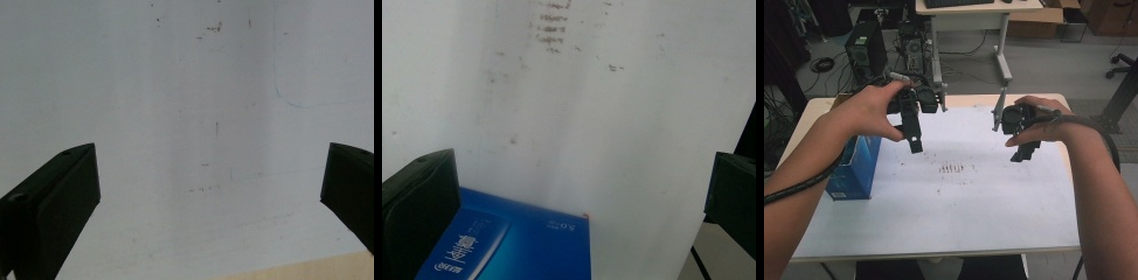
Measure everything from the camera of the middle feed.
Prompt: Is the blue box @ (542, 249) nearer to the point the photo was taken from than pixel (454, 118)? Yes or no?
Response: yes

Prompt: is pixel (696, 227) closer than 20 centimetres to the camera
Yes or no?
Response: no

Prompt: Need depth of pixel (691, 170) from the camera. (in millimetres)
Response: Around 313 millimetres.

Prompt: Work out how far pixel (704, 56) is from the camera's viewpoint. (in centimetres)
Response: Approximately 27.8 centimetres.

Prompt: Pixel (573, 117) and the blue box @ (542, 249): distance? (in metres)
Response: Somewhere around 0.149 metres.

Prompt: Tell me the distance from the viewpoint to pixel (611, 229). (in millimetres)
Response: About 339 millimetres.

